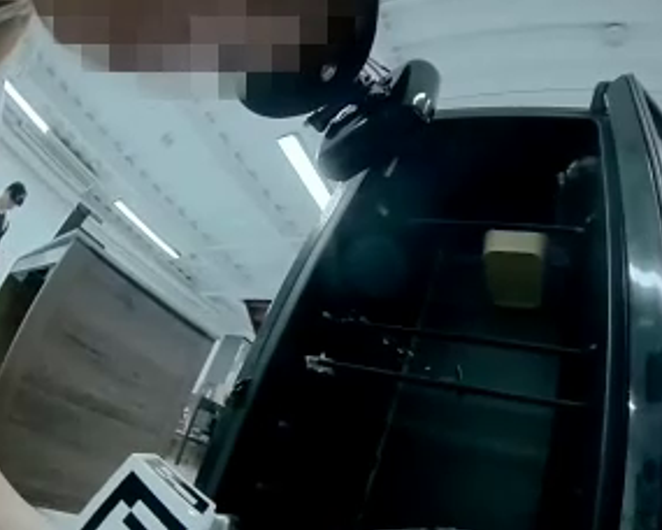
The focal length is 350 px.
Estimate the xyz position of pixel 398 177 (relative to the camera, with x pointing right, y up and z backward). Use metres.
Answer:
(0.107, 0.148, -0.593)

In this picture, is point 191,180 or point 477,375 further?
point 191,180

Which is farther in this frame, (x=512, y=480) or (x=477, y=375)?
(x=477, y=375)

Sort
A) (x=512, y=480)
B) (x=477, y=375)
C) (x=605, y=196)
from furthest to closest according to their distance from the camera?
(x=477, y=375)
(x=512, y=480)
(x=605, y=196)

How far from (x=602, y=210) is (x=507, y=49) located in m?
2.17

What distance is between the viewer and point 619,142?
302mm

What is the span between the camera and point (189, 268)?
232.52 inches

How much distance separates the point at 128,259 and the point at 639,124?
20.842 feet

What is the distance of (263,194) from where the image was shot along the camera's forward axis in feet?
12.88

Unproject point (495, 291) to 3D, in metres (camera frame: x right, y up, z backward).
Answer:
(0.276, -0.037, -0.554)

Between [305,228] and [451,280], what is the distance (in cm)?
354.9

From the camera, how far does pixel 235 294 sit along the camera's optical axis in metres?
6.11

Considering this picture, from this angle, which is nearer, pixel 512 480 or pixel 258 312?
pixel 512 480

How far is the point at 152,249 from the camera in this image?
5.52 m

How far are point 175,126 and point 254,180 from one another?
3.107ft

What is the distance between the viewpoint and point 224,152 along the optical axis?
3.63m

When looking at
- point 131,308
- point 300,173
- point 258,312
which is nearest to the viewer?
point 131,308

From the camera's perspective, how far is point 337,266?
458 mm

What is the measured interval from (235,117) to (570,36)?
2.65 metres

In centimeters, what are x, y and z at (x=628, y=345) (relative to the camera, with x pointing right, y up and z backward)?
(19.6, -4.5, -17.6)

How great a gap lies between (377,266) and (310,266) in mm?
142

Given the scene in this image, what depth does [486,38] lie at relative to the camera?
192.1 cm

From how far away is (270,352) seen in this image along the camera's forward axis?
360mm
